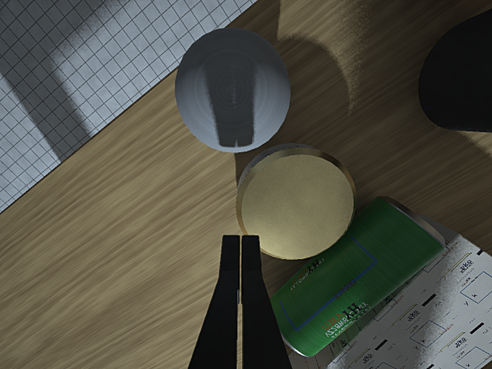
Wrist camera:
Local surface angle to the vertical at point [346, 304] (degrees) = 76
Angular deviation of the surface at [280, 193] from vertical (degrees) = 90
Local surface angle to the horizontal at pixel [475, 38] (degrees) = 90
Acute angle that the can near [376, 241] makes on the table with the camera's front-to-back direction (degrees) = 41
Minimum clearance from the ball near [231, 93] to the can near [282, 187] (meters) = 0.009
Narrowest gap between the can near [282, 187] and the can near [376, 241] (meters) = 0.005
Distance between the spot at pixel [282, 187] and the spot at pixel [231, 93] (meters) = 0.071
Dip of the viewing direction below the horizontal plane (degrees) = 73
